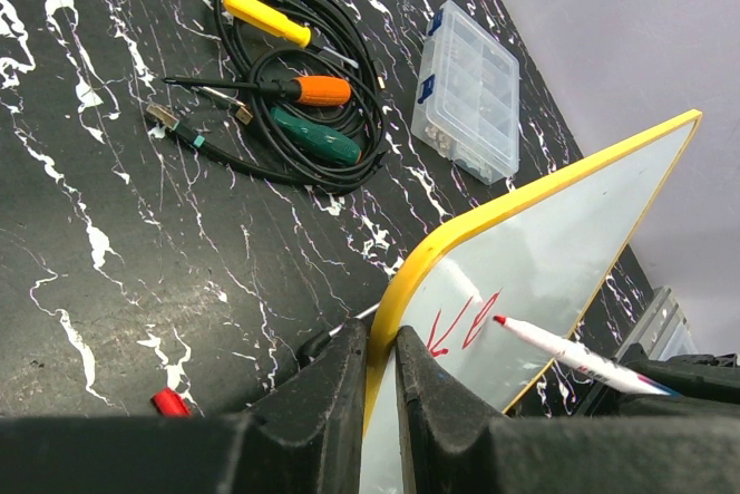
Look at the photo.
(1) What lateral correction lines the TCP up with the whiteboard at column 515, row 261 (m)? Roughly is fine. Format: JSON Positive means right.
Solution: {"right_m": 0.05}
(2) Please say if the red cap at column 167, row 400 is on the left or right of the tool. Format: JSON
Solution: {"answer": "left"}
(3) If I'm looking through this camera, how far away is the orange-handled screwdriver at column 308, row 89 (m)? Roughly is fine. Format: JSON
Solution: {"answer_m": 0.42}
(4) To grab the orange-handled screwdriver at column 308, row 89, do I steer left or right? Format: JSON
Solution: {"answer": "left"}
